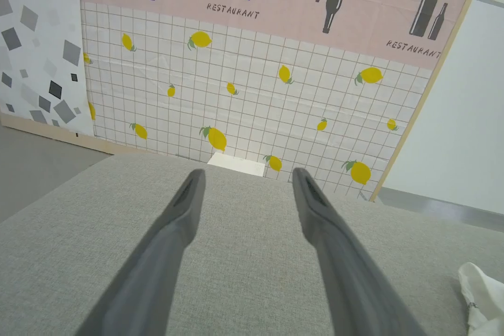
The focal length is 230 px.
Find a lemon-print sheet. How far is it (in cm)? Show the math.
Position in the image: (283, 101)
Endpoints: (86, 69), (401, 134)
Size in the image = √((401 − 86)² + (134 − 69)²) = 322 px
Physical size ≈ 126.8 cm
Distance from the camera = focal length × physical size ÷ size in the image = 230 × 126.8 ÷ 322 = 90.6 cm
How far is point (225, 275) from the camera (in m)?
0.237
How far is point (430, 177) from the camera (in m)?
1.064
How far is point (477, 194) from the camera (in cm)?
105.7
